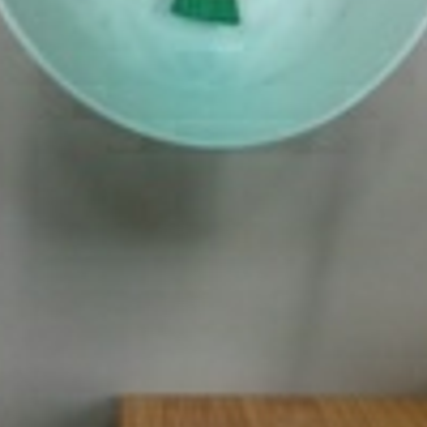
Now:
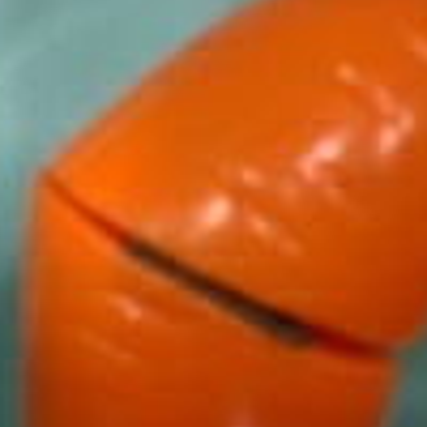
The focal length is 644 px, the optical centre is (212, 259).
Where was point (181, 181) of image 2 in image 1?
out of view
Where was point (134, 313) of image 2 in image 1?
out of view
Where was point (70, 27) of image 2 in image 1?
out of view
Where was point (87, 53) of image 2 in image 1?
out of view
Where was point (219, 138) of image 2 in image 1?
out of view
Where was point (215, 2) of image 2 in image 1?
out of view
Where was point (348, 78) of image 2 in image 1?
out of view
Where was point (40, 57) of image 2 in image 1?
out of view
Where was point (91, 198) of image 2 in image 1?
out of view
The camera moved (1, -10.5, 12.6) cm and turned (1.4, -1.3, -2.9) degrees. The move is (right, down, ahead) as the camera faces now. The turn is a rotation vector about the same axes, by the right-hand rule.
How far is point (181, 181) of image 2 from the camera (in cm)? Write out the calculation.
Same point in image 1: out of view, so can't triangulate
Depth by eye ≈ 4.4 cm
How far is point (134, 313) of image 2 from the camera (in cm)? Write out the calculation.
Same point in image 1: out of view, so can't triangulate
Depth by eye ≈ 4.5 cm
